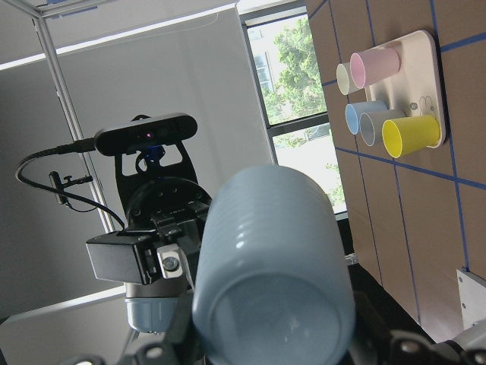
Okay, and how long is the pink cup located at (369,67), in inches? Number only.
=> 4.1
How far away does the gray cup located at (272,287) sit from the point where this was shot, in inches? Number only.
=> 4.4
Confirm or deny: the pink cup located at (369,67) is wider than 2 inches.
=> yes
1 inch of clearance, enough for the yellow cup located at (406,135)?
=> no
